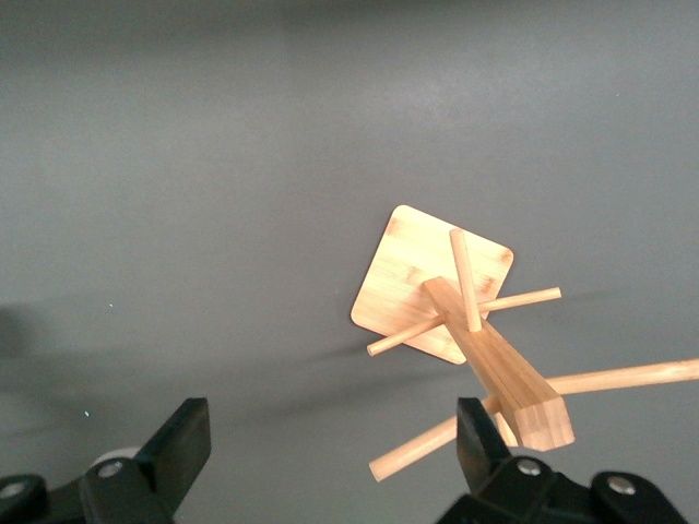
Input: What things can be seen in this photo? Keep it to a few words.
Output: wooden stand with pegs, black gripper fingers, grey surface
Input: So which is further, the surface at (x=464, y=261) or the surface at (x=284, y=178)? Reply in plain English.
Output: Of the two, the surface at (x=464, y=261) and the surface at (x=284, y=178), the farther is the surface at (x=284, y=178).
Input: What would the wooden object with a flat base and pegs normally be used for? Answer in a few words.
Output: hanging things such as mugs
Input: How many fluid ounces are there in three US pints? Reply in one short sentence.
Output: Three US pints are 48 US fluid ounces.
Input: Let me know the depth of the surface at (x=199, y=504). No need to be exact. Reply in plain English.
Output: The depth of the surface at (x=199, y=504) is 0.58 m.
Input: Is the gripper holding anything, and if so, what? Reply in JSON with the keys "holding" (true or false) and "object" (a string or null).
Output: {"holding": false, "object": null}
Input: I'm trying to tell which is farther from the camera, the stand at (x=469, y=328) or the surface at (x=517, y=74). Reply in plain English.
Output: Ranking the stand at (x=469, y=328) and the surface at (x=517, y=74) by depth, the farther comes out as the surface at (x=517, y=74).
